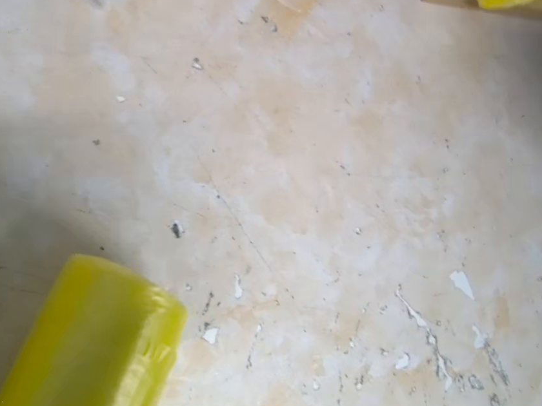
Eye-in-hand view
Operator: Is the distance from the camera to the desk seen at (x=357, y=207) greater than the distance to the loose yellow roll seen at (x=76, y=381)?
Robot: Yes
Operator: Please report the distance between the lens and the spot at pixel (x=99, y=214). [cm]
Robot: 17.4 cm
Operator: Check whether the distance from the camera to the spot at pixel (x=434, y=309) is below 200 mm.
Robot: No
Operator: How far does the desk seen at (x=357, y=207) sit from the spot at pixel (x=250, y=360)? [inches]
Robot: 4.0 in
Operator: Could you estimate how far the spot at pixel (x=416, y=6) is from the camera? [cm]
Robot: 32.2 cm
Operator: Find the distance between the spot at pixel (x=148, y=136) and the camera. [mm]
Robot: 194 mm
